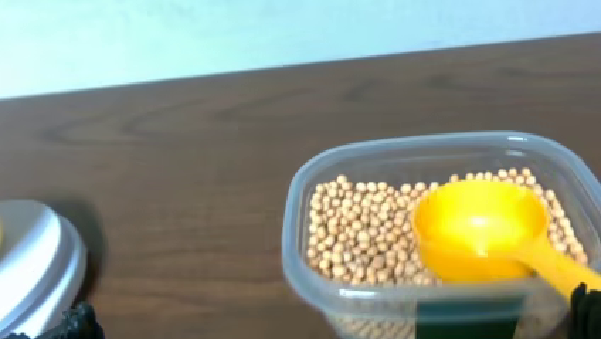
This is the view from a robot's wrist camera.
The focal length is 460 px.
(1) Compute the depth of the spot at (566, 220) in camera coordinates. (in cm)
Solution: 23.2 centimeters
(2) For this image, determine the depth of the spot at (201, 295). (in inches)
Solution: 11.8 inches
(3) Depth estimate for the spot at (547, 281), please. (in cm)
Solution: 17.9 centimeters
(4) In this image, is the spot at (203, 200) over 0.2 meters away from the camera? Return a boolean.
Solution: true
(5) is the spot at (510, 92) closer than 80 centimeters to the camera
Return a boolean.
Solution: true
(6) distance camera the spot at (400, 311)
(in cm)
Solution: 18.9 centimeters
